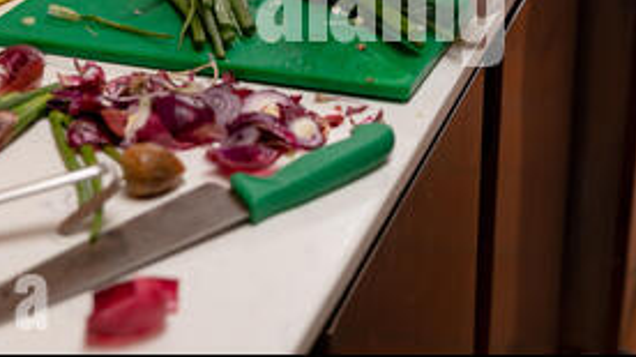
From this vantage point, how far off is the vegetable scrap on counter at (100, 21)? No need to be exact. Reply in plain English. Seen from the camera, the vegetable scrap on counter at (100, 21) lies at a depth of 6 feet.
From this vantage point, how far off is the knife at (176, 229)? No need to be exact. Reply in plain English. Seen from the camera, the knife at (176, 229) lies at a depth of 5 feet.
From this vantage point, how far off is pixel (134, 252)? No need to be exact. Reply in plain English. Seen from the camera, pixel (134, 252) lies at a depth of 5 feet.
From this vantage point, how far off is pixel (162, 173)? No need to be exact. Reply in plain English. Seen from the camera, pixel (162, 173) lies at a depth of 5 feet.
From this vantage point, how far off is pixel (275, 65)? No need to be exact. Reply in plain English. Seen from the camera, pixel (275, 65) lies at a depth of 5 feet.
From this vantage point, how far off is pixel (215, 51)? No need to be exact. Reply in plain English. Seen from the camera, pixel (215, 51) lies at a depth of 5 feet.
Between the vegetable scrap on counter at (100, 21) and the knife at (176, 229), what's the distance? No need to be exact. Reply in plain English. The real-world distance between the vegetable scrap on counter at (100, 21) and the knife at (176, 229) is approximately 1 foot.
How far is pixel (215, 51) away from pixel (134, 252)? No need to be exact. Reply in plain English. From pixel (215, 51) to pixel (134, 252) it is 1 foot.
